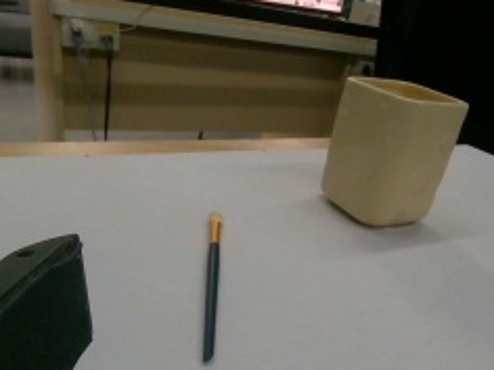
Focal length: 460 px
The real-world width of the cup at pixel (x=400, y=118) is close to 3.8 in.
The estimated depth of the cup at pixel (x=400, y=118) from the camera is 13.5 in.
